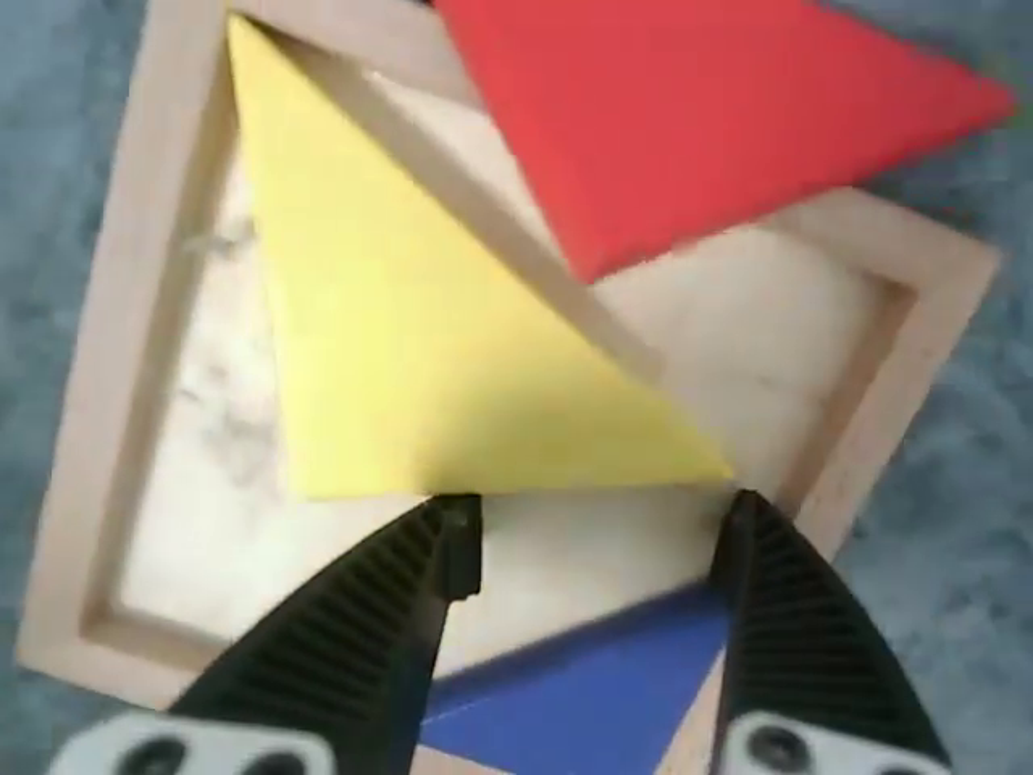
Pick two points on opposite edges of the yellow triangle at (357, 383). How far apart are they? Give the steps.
Physical span ≈ 4.8 cm
Opposite edges: (287, 460), (482, 247)
Span in the image = √((482 − 287)² + (460 − 247)²) = 289 px
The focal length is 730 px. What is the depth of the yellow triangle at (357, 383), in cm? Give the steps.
Depth = focal length × physical span / span in the image = 730 × 4.8 / 289 = 12.1 cm
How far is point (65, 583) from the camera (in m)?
0.125
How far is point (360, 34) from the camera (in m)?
0.103
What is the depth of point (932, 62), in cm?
10.0
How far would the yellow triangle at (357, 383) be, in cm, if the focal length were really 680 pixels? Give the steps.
Depth = focal length × physical span / span in the image = 680 × 4.8 / 289 = 11.3 cm
